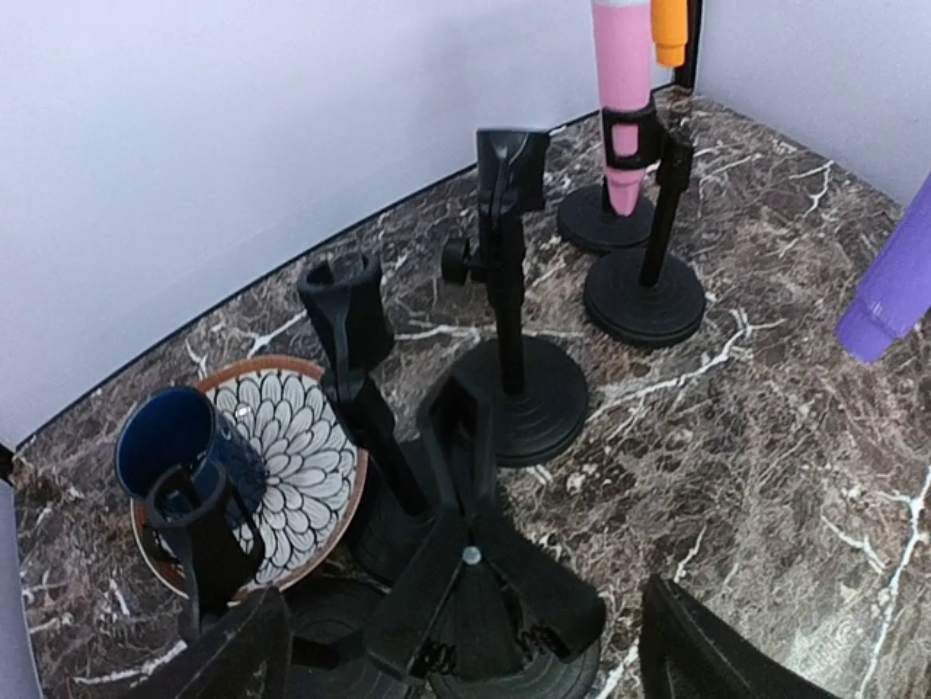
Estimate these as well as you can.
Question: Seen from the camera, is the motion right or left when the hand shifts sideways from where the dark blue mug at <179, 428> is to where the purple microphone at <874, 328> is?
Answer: right

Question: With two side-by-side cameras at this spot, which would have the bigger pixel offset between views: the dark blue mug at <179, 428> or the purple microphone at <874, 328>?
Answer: the purple microphone

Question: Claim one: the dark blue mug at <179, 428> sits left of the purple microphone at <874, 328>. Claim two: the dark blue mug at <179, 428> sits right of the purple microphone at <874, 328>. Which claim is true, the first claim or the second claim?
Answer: the first claim

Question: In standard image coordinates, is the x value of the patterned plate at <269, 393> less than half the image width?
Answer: yes

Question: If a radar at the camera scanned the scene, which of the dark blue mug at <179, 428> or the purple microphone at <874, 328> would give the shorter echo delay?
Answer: the purple microphone

